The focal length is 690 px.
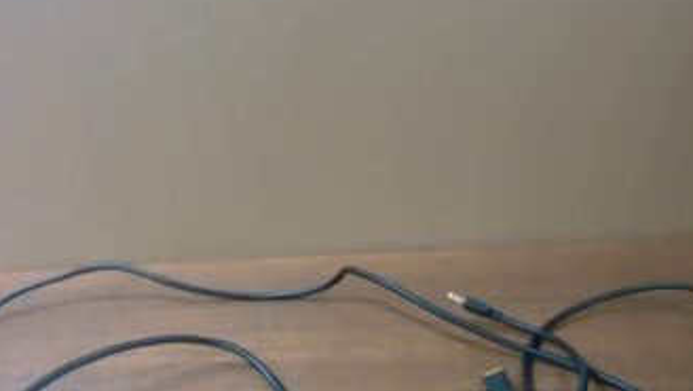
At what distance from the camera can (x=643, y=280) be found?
0.515m

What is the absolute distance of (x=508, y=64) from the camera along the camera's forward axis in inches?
22.10

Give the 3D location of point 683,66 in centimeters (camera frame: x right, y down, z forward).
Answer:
(27.3, -10.6, 53.4)

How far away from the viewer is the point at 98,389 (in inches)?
19.02

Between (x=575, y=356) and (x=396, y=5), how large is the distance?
0.309 m

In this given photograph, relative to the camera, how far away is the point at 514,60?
0.559 m

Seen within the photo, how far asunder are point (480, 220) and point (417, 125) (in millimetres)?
104

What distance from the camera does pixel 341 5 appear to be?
570mm

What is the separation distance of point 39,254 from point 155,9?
27.4cm

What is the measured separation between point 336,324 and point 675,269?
0.909ft

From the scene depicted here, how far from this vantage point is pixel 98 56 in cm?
62.5

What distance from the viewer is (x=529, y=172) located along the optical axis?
58.9cm

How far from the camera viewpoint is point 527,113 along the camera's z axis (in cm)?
57.2

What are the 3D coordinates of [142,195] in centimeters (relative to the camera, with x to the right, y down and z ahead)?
(-18.3, 0.2, 66.4)

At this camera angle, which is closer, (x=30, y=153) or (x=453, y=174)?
(x=453, y=174)

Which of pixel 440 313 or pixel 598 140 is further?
pixel 598 140

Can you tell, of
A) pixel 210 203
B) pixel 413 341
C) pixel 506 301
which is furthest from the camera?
pixel 210 203

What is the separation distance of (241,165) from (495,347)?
0.961 feet

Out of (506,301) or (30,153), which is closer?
(506,301)

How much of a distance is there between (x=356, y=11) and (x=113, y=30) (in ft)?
0.670

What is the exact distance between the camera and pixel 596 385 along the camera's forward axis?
40.0cm

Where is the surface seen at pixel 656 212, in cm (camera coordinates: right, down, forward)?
(27.6, 1.4, 58.0)

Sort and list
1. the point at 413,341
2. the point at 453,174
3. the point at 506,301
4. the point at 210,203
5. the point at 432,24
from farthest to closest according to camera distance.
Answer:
the point at 210,203 > the point at 453,174 > the point at 432,24 > the point at 506,301 > the point at 413,341
